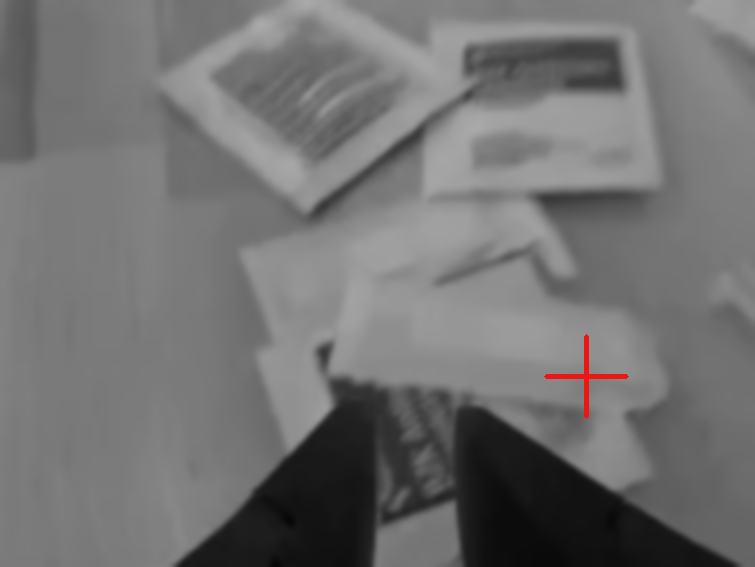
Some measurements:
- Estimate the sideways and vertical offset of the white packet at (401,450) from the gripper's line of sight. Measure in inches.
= 0.1 to the left, 0.6 down
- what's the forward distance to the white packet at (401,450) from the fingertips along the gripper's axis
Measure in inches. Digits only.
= 0.8
